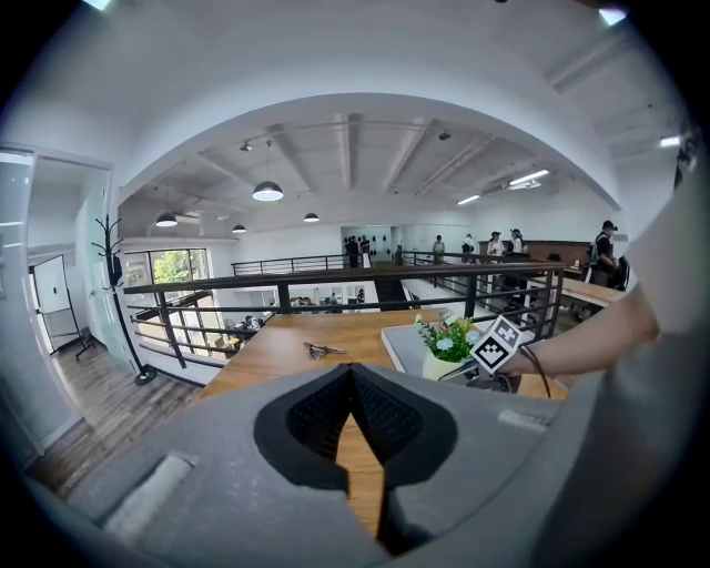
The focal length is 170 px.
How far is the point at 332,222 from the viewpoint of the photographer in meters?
6.577

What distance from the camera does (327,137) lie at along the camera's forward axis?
3.154m

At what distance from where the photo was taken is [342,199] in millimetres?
6331

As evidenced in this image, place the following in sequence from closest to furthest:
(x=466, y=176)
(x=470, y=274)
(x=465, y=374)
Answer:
(x=465, y=374) → (x=470, y=274) → (x=466, y=176)

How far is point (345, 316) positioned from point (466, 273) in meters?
0.866

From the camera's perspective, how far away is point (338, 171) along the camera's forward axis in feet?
16.149

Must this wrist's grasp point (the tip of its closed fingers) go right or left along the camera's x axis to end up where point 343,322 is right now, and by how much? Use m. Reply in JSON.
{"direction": "left", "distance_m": 0.052}

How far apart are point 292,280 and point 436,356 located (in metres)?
0.915

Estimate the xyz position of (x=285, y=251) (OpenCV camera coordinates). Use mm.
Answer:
(-2875, -1272, 6954)

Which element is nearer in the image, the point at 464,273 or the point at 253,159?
the point at 464,273

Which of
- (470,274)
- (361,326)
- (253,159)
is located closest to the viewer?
(361,326)

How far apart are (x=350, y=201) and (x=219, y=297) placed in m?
6.975

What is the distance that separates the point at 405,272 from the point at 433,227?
21.313 feet

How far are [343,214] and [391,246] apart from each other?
2412 mm

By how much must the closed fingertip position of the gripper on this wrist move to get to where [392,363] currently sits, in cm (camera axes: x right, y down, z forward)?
(12.3, 21.7, 39.8)

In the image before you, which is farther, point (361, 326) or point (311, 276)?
point (311, 276)

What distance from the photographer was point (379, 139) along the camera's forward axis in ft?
10.756

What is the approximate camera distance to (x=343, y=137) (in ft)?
10.017

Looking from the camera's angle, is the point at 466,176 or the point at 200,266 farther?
the point at 200,266

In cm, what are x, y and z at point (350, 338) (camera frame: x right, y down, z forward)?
(-0.8, 24.0, 66.9)

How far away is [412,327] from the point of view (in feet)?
2.233

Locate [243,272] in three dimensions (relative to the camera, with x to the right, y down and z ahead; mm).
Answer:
(-5094, -385, 7107)

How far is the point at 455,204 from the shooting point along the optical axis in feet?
20.049

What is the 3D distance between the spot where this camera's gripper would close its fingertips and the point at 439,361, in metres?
0.345

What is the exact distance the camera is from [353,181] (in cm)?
571.2

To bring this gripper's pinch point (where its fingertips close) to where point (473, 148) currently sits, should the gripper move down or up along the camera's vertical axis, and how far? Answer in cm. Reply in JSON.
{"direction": "up", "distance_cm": 306.9}

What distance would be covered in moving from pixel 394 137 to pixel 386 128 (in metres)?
0.471
